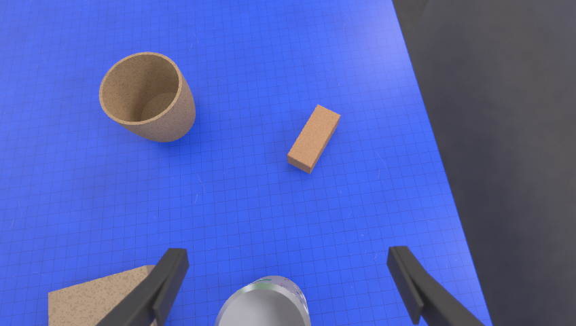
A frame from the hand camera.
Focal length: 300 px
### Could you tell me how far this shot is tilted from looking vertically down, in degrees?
18

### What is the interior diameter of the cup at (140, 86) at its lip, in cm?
8.6

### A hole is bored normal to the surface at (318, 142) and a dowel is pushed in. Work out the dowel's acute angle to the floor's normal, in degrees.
0

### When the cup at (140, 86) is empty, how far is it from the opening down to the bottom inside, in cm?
6.9

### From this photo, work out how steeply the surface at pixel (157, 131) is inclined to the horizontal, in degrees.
87

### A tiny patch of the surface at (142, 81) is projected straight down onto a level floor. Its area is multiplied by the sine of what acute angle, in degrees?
7

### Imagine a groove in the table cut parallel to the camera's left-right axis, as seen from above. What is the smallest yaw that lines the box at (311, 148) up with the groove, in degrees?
60

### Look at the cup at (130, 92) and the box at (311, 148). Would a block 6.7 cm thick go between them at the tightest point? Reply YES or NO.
YES

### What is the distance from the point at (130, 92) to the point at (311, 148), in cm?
24.0

